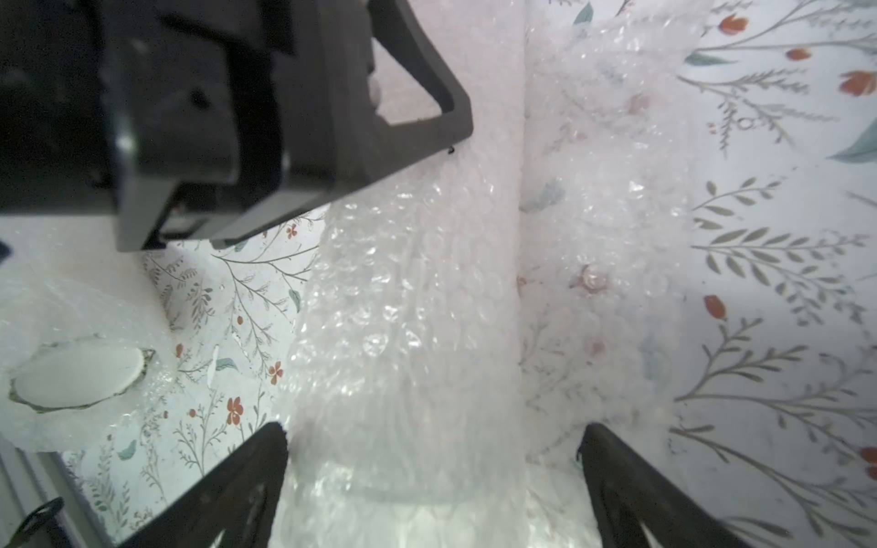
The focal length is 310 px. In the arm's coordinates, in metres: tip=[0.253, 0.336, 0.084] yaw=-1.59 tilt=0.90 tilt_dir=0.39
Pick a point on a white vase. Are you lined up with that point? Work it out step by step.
White vase: at (76, 374)
Going straight down, the gripper lands at: (498, 422)
Offset right in the picture ~ -0.315 m
Offset up in the picture ~ 0.021 m
Picture right, in the arm's axes = (cos(yaw), sin(yaw)) = (cos(-1.59), sin(-1.59)) = (-0.019, -1.000)
Picture up, in the arm's axes = (-sin(yaw), cos(yaw)) = (1.000, -0.019)
Move = offset right * picture right + offset up * picture up = -0.315 * (-0.019, -1.000) + 0.021 * (1.000, -0.019) = (0.027, 0.315) m
Goal = tip + move = (0.253, 0.336) + (0.027, 0.315) = (0.280, 0.651) m
Distance to move = sqrt(0.027**2 + 0.315**2) = 0.316 m
Lined up (within 0.02 m)? 0.316 >= 0.02, so no
